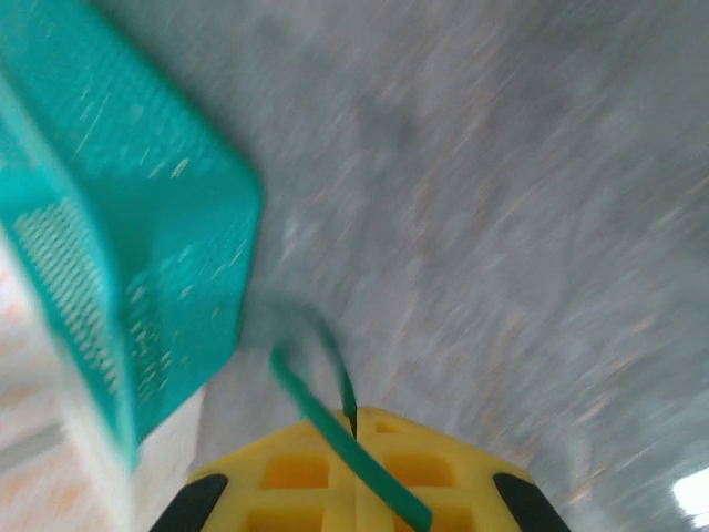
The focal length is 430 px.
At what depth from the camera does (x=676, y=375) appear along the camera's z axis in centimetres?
13.2

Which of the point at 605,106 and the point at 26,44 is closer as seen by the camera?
the point at 605,106

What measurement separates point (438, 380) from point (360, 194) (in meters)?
0.096

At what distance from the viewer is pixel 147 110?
24.6cm

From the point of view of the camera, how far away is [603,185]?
0.129m

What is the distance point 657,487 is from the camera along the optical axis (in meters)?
0.148

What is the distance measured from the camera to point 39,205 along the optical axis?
44.1 centimetres

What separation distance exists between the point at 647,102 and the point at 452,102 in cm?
6.1

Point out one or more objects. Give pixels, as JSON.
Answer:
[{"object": "green cable", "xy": [332, 427]}]

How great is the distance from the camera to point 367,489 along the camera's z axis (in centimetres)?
6.1

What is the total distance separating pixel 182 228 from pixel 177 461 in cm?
42.7

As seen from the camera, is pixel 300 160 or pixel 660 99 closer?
pixel 660 99

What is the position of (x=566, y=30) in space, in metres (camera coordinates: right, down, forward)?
(0.059, -0.066, 0.123)

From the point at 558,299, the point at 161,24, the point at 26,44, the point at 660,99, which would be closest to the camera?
the point at 660,99

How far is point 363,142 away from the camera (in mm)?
191

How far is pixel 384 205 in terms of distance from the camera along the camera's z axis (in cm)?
19.4

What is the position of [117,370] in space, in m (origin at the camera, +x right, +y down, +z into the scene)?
(-0.121, 0.054, 0.215)

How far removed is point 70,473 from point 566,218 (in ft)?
3.239
